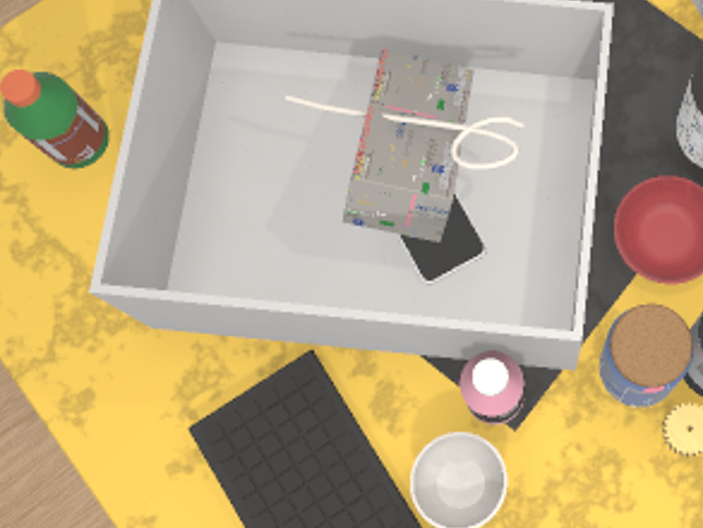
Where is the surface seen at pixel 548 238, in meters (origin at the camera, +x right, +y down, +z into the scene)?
(0.188, -0.023, 1.171)

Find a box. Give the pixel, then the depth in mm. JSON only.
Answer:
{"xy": [406, 152], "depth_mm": 1088}

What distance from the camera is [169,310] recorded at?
42.92 inches

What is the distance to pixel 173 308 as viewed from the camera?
42.28 inches

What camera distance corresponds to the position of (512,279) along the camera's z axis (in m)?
1.167

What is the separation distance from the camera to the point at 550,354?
106.3 cm

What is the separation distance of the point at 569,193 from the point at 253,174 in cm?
31.0

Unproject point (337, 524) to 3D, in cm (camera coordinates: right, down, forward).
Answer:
(-1.0, 23.1, 112.8)

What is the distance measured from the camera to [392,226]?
43.56 inches

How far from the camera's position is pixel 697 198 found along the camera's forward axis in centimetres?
114.4

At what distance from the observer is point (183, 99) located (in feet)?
3.906

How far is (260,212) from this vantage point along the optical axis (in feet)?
3.996

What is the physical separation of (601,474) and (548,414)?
73 millimetres

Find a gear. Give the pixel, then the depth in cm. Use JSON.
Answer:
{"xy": [697, 428], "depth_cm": 109.3}
